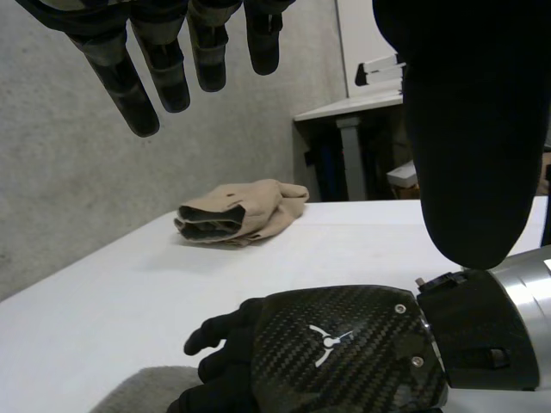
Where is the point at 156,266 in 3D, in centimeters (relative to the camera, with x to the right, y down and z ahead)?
(-22.4, 10.6, 62.9)

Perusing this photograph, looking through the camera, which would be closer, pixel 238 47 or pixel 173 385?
pixel 173 385

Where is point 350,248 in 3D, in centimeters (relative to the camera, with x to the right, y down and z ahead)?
(11.9, 6.2, 53.9)

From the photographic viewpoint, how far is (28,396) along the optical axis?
1.190 feet

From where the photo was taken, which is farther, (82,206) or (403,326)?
(82,206)

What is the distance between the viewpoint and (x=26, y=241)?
0.671 meters

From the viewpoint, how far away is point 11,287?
25.45 inches

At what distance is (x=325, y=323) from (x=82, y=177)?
0.767m

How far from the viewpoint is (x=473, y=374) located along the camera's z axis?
174 mm

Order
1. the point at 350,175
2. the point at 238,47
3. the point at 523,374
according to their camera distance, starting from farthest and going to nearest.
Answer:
the point at 350,175 > the point at 238,47 > the point at 523,374

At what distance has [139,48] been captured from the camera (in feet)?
3.016

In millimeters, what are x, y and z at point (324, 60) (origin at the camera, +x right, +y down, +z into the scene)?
(319, -995, 2249)

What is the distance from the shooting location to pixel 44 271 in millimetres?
698

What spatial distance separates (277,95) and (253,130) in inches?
12.43

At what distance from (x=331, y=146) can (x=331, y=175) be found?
180mm

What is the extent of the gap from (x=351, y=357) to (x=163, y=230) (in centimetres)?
74.5

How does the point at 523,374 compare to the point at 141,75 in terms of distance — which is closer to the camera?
the point at 523,374

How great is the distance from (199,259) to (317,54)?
1903 mm

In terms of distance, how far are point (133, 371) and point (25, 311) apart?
0.334 m

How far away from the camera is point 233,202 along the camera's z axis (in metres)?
0.609

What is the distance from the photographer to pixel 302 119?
1.803 m

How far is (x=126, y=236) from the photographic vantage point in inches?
33.91

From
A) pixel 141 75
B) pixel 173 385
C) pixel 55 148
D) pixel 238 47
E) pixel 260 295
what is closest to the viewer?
pixel 173 385
